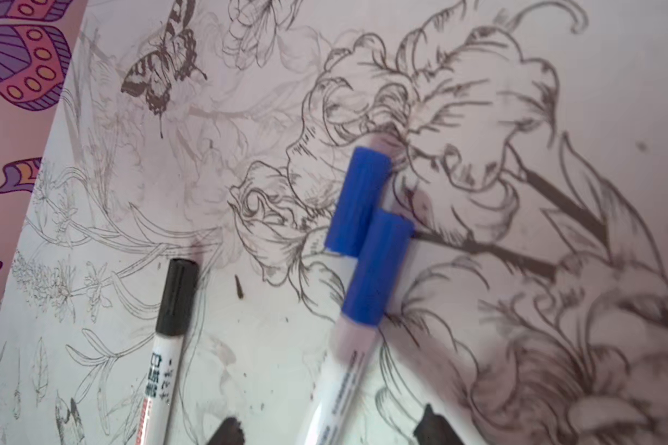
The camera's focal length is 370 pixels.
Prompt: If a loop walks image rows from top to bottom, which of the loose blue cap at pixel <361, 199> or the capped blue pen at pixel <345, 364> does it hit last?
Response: the capped blue pen

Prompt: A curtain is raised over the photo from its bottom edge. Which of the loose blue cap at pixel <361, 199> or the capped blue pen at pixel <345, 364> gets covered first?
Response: the capped blue pen

